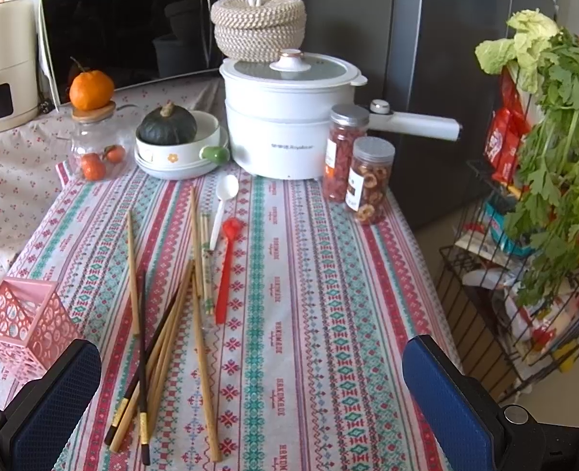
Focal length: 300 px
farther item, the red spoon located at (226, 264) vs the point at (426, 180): The point at (426, 180)
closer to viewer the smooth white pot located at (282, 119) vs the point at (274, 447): The point at (274, 447)
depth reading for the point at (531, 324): 43.1 centimetres
